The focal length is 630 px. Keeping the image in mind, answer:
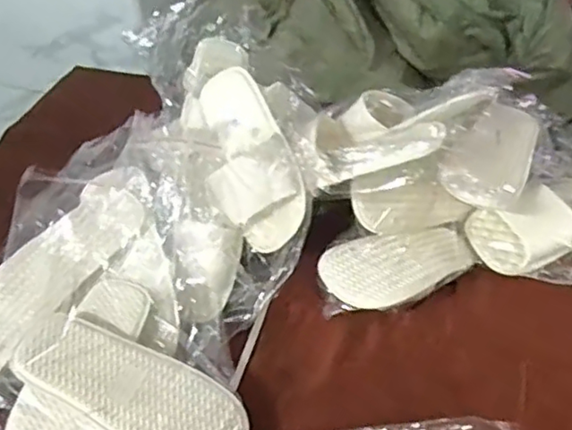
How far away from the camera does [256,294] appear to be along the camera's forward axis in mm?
719

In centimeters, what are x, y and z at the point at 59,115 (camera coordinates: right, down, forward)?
(-36.3, -15.9, 102.2)

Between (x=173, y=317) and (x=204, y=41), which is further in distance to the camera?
(x=204, y=41)

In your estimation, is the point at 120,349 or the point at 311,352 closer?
the point at 120,349

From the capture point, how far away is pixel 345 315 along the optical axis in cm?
73.0

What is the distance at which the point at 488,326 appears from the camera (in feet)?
2.42

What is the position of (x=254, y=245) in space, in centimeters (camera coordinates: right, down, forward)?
(-3.6, 3.5, 73.2)

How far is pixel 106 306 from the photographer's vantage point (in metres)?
0.67

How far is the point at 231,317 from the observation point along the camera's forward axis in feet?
2.37

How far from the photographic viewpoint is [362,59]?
1.69 m

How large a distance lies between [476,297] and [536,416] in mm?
160

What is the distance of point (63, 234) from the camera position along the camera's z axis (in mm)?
717

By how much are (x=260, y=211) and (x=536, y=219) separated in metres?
0.36

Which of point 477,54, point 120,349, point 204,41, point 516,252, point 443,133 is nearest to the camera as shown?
point 120,349

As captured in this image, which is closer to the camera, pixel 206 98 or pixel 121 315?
pixel 121 315

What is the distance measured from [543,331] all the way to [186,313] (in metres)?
0.41

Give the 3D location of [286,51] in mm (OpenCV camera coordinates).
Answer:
(3, -433, 1691)

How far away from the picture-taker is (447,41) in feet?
5.70

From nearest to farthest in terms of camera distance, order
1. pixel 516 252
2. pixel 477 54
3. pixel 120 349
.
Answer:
1. pixel 120 349
2. pixel 516 252
3. pixel 477 54

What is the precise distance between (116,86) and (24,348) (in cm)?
57.8

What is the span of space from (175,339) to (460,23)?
4.447 feet

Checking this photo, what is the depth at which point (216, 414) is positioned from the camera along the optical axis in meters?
0.62

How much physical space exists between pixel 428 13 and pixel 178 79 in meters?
1.02
